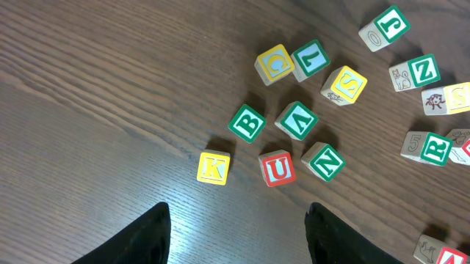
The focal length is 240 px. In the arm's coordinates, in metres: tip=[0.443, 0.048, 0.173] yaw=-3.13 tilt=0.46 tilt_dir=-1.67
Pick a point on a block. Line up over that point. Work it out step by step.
Block: at (296, 121)
Going straight down, the gripper lands at: (227, 165)
Error right in the picture ≈ 0.070 m
Error up in the picture ≈ 0.046 m
Picture right, in the arm's axes = (cos(yaw), sin(yaw)) = (cos(-3.13), sin(-3.13)) = (-1.000, -0.012)
Picture up, in the arm's axes = (-sin(yaw), cos(yaw)) = (0.012, -1.000)
Move = error right · picture right + error up · picture up = 0.070 · (-1.000, -0.012) + 0.046 · (0.012, -1.000) = (-0.069, -0.047) m
Target = tip + move = (0.443, 0.048) + (-0.069, -0.047) = (0.374, 0.001) m
Distance to move = √((-0.069)² + (-0.047)²) = 0.083 m
Lined up to begin with (within 0.02 m)? 0.083 ≥ 0.02, so no
